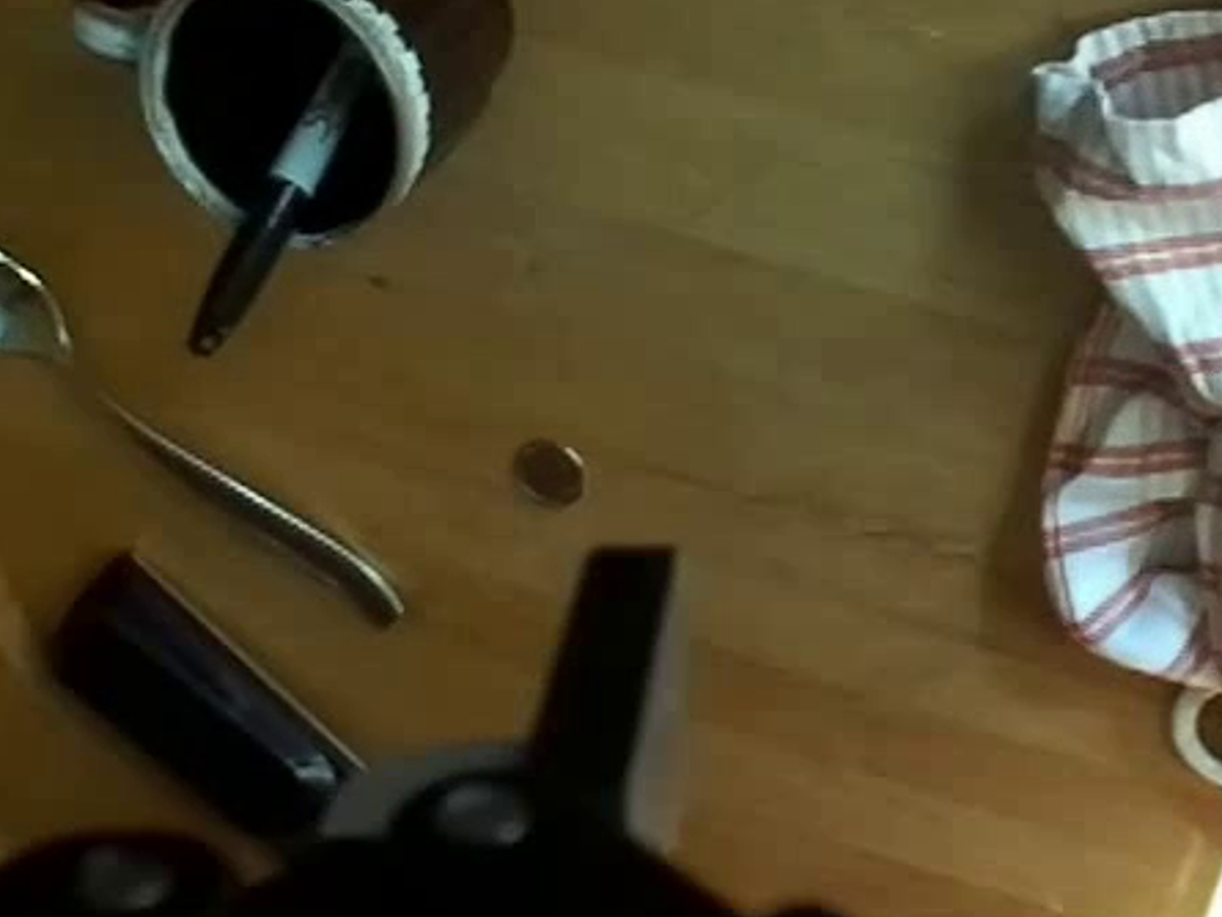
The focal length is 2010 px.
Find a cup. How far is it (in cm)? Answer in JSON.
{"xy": [278, 15], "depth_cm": 54.2}
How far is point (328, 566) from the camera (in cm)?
68.7
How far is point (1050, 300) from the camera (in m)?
0.573
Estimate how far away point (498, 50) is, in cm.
56.3
